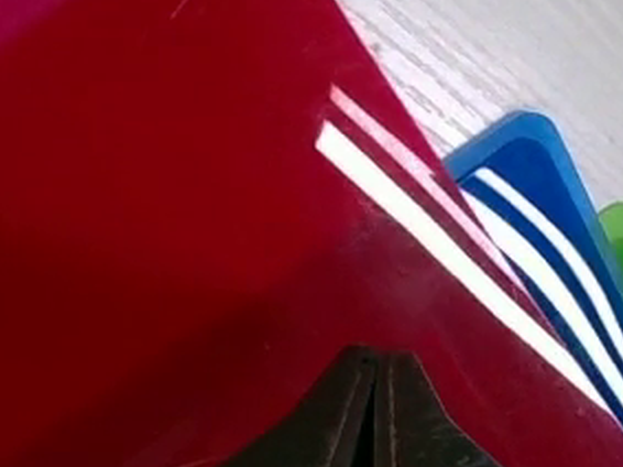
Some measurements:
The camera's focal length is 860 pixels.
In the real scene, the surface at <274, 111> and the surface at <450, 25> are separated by four centimetres, point to point.
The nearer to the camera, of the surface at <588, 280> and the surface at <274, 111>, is the surface at <274, 111>.
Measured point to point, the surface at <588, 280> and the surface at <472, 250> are three centimetres apart.
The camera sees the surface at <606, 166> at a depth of twenty centimetres.
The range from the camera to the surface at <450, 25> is eighteen centimetres.
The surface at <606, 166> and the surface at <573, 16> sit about four centimetres from each other.
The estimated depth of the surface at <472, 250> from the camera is eighteen centimetres.
